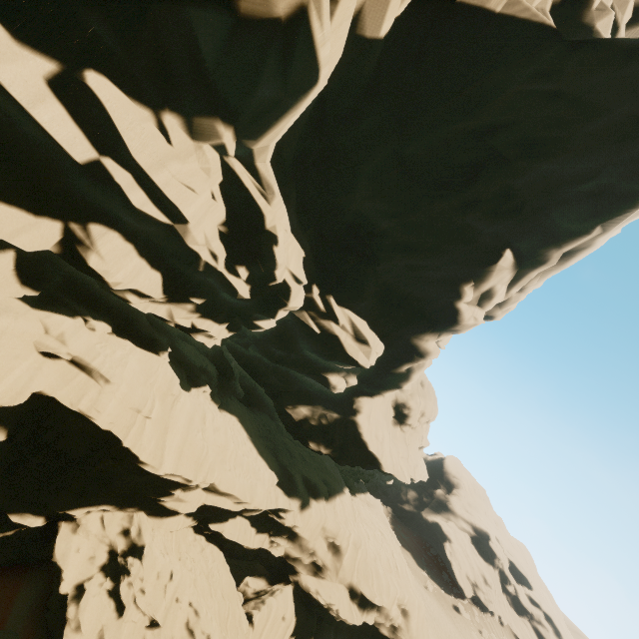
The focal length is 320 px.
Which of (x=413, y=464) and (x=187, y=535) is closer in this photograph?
(x=187, y=535)

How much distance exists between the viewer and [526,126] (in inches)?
625

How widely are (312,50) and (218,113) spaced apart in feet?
9.90

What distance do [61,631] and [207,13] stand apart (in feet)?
59.3

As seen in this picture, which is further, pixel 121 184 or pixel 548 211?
pixel 548 211

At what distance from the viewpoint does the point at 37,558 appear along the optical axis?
12828 mm

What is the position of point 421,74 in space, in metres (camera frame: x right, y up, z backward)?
(4.38, 10.49, -13.68)

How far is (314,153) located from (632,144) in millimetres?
15657

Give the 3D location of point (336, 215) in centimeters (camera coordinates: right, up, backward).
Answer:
(104, 623, -1908)

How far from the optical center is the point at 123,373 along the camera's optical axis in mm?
11391

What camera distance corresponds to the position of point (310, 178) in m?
16.2

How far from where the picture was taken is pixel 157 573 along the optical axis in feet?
41.0

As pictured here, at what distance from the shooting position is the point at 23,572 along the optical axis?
12.4 metres

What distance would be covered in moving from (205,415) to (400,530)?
6565 cm

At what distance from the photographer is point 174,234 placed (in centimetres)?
960

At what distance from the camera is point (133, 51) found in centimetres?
665

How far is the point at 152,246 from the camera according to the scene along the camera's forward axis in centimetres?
1018

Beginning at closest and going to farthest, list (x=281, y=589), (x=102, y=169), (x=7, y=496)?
(x=102, y=169) < (x=7, y=496) < (x=281, y=589)

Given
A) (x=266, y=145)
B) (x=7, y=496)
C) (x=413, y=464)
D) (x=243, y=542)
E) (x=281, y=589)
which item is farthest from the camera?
(x=413, y=464)

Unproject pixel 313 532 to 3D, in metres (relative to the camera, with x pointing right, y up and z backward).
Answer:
(-0.45, -14.93, -22.38)

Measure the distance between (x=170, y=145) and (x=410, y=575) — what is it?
3693cm

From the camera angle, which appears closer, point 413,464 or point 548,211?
point 548,211

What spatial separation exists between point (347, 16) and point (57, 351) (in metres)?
12.5
